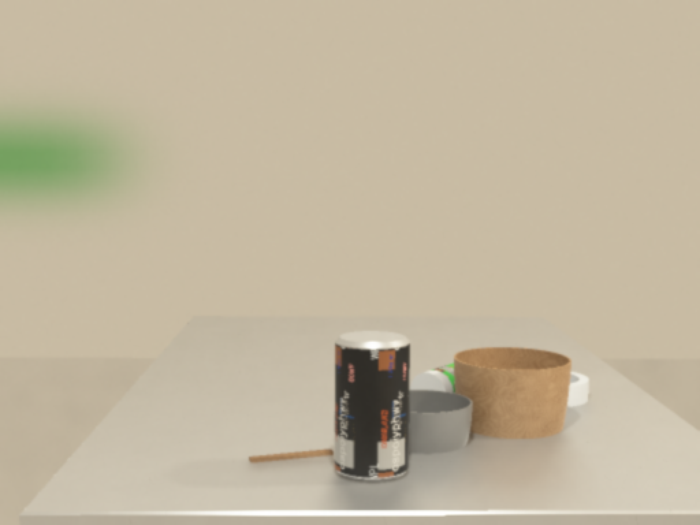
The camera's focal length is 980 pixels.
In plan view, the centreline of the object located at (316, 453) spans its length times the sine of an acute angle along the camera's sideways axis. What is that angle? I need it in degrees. About 71°
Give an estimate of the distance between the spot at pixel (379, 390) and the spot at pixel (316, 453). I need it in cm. About 12.2 cm
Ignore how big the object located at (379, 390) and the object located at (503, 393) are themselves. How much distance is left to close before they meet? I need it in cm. About 12.6 cm
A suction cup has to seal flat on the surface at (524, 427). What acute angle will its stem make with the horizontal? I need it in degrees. About 8°
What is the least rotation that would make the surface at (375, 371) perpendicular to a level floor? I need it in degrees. About 0°
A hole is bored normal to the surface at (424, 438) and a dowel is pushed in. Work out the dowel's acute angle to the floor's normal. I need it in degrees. About 82°
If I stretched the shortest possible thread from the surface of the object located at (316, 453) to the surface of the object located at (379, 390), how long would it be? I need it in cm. About 2.7 cm
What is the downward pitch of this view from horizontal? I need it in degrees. About 6°
